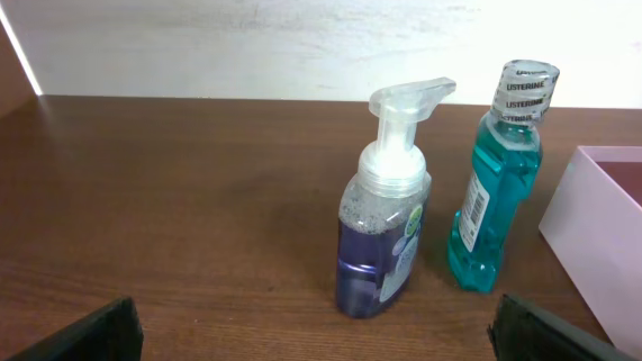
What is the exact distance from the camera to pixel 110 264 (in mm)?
323

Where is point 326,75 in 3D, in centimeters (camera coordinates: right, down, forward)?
(0.9, -17.1, 60.0)

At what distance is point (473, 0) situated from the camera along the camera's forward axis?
521mm

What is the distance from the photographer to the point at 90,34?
23.25 inches

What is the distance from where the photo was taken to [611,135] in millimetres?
515

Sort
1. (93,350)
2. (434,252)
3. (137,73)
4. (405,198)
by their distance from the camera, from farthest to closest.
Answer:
(137,73) > (434,252) > (405,198) > (93,350)

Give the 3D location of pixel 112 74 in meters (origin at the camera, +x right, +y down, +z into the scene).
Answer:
(-0.358, -0.182, 0.626)

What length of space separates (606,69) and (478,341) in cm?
52.3

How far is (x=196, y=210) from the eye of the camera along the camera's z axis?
0.385 m

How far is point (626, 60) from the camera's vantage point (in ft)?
1.797

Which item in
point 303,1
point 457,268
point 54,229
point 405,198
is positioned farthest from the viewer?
point 303,1

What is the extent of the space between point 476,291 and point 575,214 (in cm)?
10.7

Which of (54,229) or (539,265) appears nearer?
(539,265)

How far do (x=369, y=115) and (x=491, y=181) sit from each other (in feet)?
1.150

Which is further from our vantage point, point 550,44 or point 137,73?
point 137,73

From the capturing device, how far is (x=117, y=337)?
8.4 cm

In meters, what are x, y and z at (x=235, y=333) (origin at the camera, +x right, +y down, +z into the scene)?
(-0.063, 0.113, 0.267)

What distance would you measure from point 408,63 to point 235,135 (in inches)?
11.50

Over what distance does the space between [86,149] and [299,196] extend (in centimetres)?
31.5

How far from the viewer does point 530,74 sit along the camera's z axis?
21.2 cm

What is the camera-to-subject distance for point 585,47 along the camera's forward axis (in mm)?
543

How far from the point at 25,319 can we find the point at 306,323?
217mm

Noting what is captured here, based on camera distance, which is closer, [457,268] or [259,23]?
[457,268]
